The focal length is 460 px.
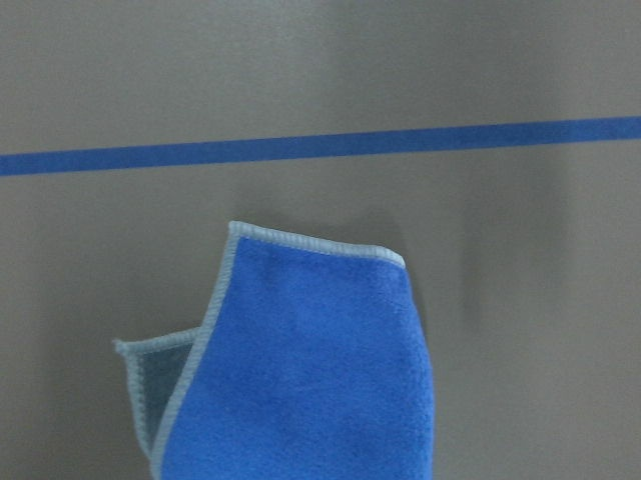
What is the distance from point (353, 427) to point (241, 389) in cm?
5.0

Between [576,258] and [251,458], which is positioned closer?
[251,458]

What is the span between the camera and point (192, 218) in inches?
8.53

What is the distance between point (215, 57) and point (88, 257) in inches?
4.39

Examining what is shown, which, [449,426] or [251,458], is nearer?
[251,458]

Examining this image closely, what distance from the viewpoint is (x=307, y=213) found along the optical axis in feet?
0.702

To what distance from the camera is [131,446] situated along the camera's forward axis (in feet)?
0.731

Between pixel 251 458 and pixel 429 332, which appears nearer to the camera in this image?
pixel 251 458

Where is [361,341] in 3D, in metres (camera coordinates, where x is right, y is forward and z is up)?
(0.017, 0.195, -0.044)

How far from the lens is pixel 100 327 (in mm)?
221

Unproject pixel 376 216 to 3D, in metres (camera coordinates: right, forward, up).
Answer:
(0.025, 0.212, 0.010)

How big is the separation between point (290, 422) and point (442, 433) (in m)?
0.074

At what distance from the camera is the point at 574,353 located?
0.692 feet

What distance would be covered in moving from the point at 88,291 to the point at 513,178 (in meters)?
0.205

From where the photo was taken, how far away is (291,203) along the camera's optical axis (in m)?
0.214

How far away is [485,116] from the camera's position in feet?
0.683

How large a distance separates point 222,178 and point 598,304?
181 millimetres

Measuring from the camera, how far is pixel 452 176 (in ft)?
0.689

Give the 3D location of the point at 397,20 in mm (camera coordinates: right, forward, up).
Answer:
(34, 209, 99)

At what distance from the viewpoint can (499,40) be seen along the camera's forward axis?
0.207 m

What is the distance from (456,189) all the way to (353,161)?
0.159 feet
